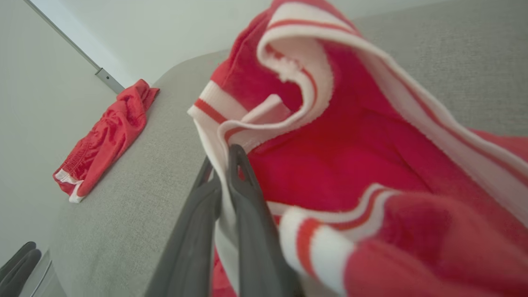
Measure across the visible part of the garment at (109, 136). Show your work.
True span ≈ 25.4 cm
Opposite edges: (63, 191), (151, 87)
Span in the image = √((151 - 63)² + (191 - 87)²) = 136 px
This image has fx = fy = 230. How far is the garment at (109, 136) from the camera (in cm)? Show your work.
Depth = focal length × true span / span in the image = 230 × 25.4 / 136 = 43.0 cm
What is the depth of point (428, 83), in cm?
17.3
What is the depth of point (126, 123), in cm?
39.3
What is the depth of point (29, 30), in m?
0.81
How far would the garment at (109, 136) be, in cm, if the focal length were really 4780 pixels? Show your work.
Depth = focal length × true span / span in the image = 4780 × 25.4 / 136 = 892.7 cm
